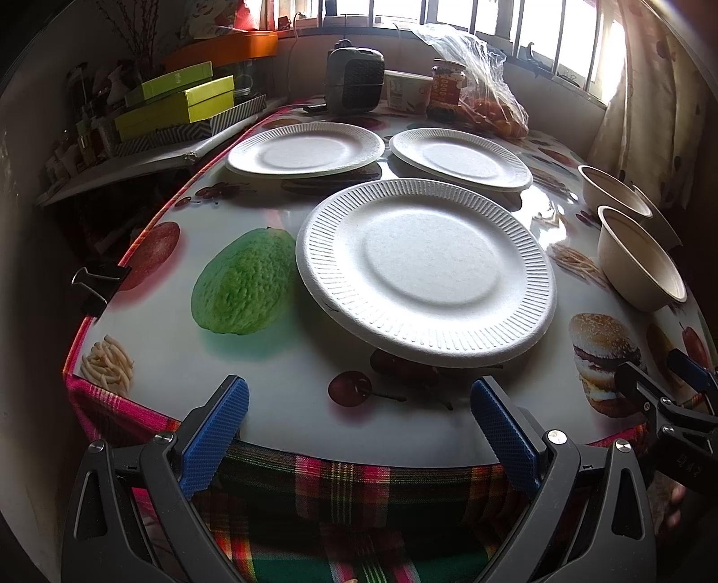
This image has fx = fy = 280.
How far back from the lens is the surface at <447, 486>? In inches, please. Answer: 3.7 in
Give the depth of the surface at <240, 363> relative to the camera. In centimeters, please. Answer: 12.6 cm
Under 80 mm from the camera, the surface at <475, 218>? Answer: nope
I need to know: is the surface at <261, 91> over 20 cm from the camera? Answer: yep
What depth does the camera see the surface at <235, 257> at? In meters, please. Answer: 0.172 m
